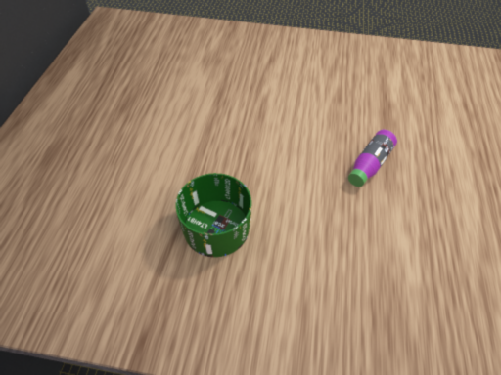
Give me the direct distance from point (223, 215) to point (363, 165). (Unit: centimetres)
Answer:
25.8 centimetres.
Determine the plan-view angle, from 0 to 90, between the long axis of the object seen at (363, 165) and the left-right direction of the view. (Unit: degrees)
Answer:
54°.
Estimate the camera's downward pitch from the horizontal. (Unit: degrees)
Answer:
53°.
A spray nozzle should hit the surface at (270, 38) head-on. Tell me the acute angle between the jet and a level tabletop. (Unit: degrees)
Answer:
90°.
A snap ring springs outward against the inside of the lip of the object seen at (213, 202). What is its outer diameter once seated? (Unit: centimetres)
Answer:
11.0 centimetres.
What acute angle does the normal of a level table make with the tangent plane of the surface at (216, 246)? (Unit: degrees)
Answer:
3°.
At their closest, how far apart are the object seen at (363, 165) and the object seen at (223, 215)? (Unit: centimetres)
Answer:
19.1 centimetres.
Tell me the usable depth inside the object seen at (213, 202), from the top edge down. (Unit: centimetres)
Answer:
7.0 centimetres.
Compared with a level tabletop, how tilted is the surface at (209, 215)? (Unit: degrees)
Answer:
0°.
